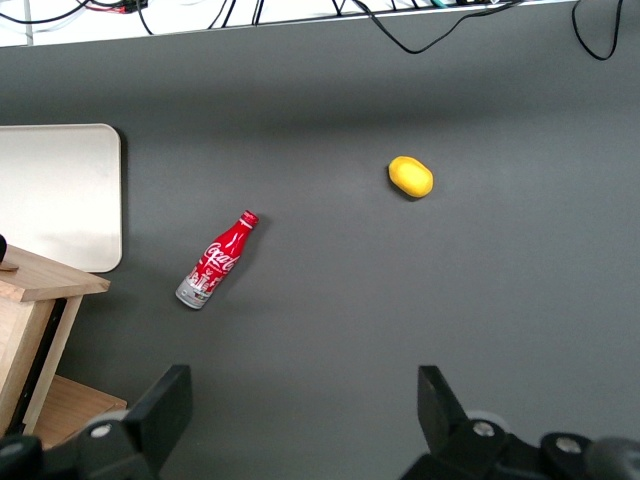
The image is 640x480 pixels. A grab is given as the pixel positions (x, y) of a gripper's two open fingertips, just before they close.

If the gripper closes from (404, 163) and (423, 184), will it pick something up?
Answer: No

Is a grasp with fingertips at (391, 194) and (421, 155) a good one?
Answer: Yes

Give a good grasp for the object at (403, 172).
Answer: [[391, 190], [422, 162]]

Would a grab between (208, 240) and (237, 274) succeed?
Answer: Yes

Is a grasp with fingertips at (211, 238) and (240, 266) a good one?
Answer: Yes

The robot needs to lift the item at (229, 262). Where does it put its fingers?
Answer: [[205, 246], [237, 270]]

